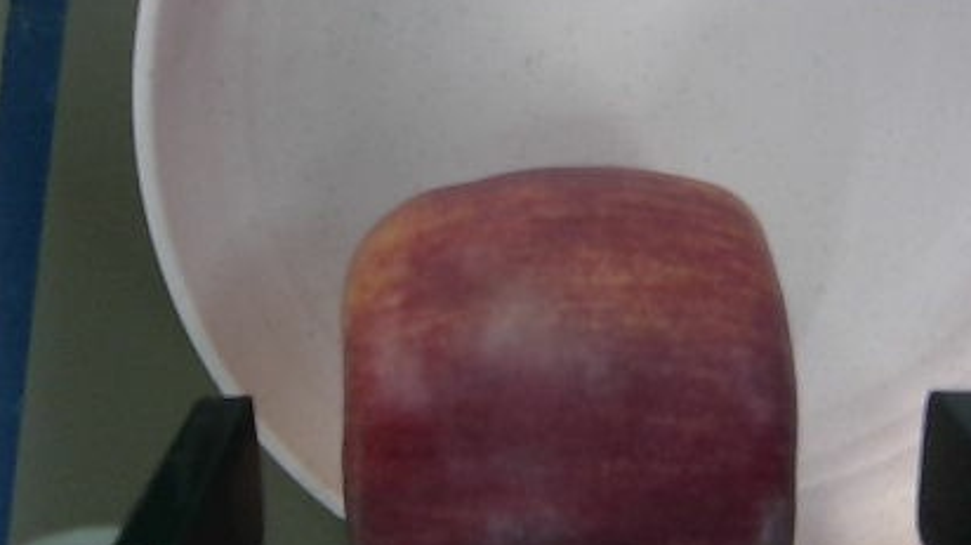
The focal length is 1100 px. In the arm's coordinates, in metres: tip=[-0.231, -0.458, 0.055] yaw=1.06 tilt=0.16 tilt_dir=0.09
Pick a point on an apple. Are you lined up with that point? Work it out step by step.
Apple: pixel (569, 440)
Spot straight below the gripper: (586, 426)
Offset right in the image ≈ -0.005 m
Offset up in the image ≈ 0.010 m
Image right, in the arm's axes = (cos(yaw), sin(yaw)) = (cos(1.06), sin(1.06)) = (0.489, 0.872)
Image up, in the arm's axes = (-sin(yaw), cos(yaw)) = (-0.872, 0.489)
Move = offset right * image right + offset up * image up = -0.005 * (0.489, 0.872) + 0.010 * (-0.872, 0.489) = (-0.011, 0.001) m
Target = tip + move = (-0.231, -0.458) + (-0.011, 0.001) = (-0.242, -0.457) m
Distance to move = sqrt((-0.011)^2 + 0.001^2) = 0.011 m
Lined up (within 0.02 m)? 0.011 < 0.02, so yes
